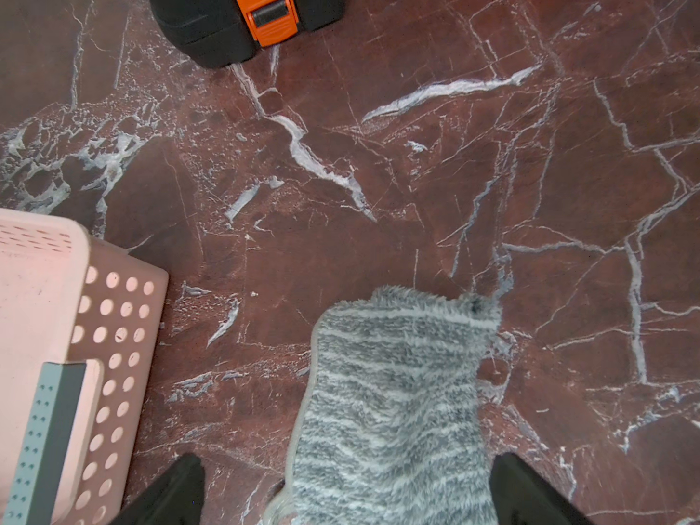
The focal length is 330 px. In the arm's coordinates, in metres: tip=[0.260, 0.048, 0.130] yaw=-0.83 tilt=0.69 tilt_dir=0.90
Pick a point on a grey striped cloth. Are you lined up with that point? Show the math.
Grey striped cloth: at (392, 425)
Spot straight below the gripper: (367, 422)
Gap right in the image ≈ 0.013 m
Gap up in the image ≈ -0.001 m
Image right, in the arm's axes = (cos(yaw), sin(yaw)) = (cos(-0.83), sin(-0.83)) = (0.675, -0.738)
Image up, in the arm's axes = (-sin(yaw), cos(yaw)) = (0.738, 0.675)
Move = gap right · image right + gap up · image up = 0.013 · (0.675, -0.738) + (-0.001) · (0.738, 0.675) = (0.008, -0.010) m
New position = tip + move = (0.260, 0.048) + (0.008, -0.010) = (0.268, 0.038) m
Length of the move = √(0.008² + (-0.010)²) = 0.013 m
Lined up (within 0.02 m)? 0.013 < 0.02, so yes
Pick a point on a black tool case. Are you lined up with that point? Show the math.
Black tool case: at (217, 30)
Spot straight below the gripper: (367, 422)
Gap right in the image ≈ -0.101 m
Gap up in the image ≈ 0.236 m
Image right, in the arm's axes = (cos(yaw), sin(yaw)) = (cos(-0.83), sin(-0.83)) = (0.675, -0.738)
Image up, in the arm's axes = (-sin(yaw), cos(yaw)) = (0.738, 0.675)
Move = gap right · image right + gap up · image up = -0.101 · (0.675, -0.738) + 0.236 · (0.738, 0.675) = (0.106, 0.234) m
New position = tip + move = (0.260, 0.048) + (0.106, 0.234) = (0.366, 0.282) m
Length of the move = √(0.106² + 0.234²) = 0.257 m
Lined up (within 0.02 m)? 0.257 ≥ 0.02, so no
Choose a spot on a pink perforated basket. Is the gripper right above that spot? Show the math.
Pink perforated basket: at (116, 325)
Spot straight below the gripper: (367, 422)
Gap right in the image ≈ -0.146 m
Gap up in the image ≈ 0.047 m
Image right, in the arm's axes = (cos(yaw), sin(yaw)) = (cos(-0.83), sin(-0.83)) = (0.675, -0.738)
Image up, in the arm's axes = (-sin(yaw), cos(yaw)) = (0.738, 0.675)
Move = gap right · image right + gap up · image up = -0.146 · (0.675, -0.738) + 0.047 · (0.738, 0.675) = (-0.064, 0.139) m
New position = tip + move = (0.260, 0.048) + (-0.064, 0.139) = (0.196, 0.187) m
Length of the move = √((-0.064)² + 0.139²) = 0.153 m
Lined up (within 0.02 m)? 0.153 ≥ 0.02, so no
